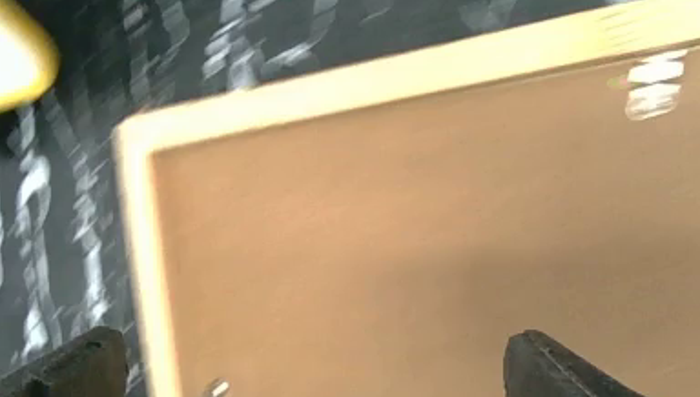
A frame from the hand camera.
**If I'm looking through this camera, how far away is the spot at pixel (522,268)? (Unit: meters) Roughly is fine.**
About 0.26 meters.

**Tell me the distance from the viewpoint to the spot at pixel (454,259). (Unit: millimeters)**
About 271 millimeters.

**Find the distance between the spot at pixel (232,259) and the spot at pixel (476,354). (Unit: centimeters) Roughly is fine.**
About 11 centimeters.

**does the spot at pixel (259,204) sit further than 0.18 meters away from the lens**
Yes.

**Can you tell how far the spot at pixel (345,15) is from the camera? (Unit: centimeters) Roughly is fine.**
About 29 centimeters.

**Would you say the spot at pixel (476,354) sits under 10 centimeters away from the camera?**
No.

